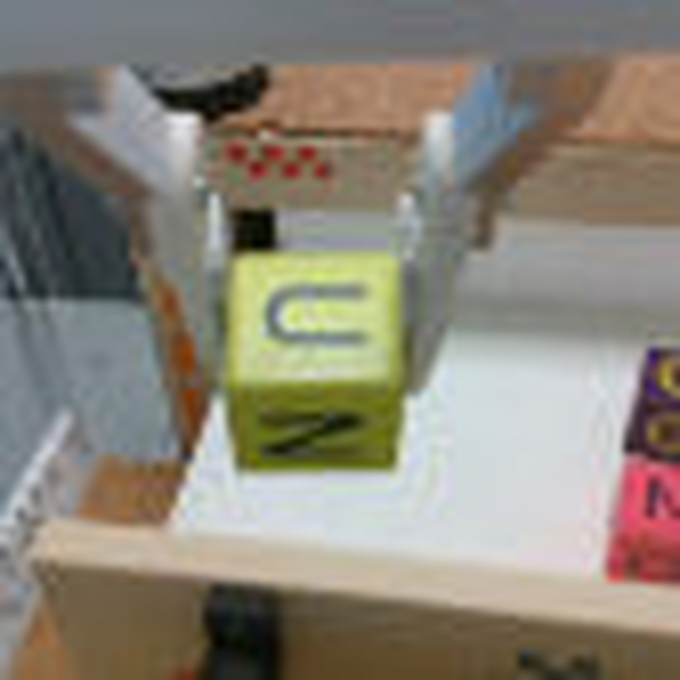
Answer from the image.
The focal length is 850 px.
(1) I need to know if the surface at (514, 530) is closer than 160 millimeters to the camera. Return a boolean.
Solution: false
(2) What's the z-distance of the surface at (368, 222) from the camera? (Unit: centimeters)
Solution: 44.3 centimeters
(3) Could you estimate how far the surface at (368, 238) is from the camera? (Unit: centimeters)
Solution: 44.9 centimeters
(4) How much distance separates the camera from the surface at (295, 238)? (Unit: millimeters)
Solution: 450 millimeters
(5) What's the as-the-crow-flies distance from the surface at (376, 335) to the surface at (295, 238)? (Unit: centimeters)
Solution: 26.6 centimeters
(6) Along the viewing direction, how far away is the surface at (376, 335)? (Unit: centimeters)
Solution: 19.1 centimeters
